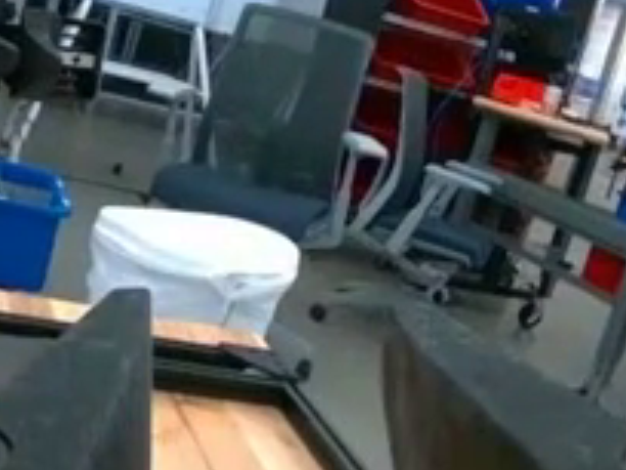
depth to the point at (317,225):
3.06 m.
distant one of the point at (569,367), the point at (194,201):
The point at (569,367).
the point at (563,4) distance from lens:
5.27 m.
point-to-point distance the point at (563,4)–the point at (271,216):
2.96 m.
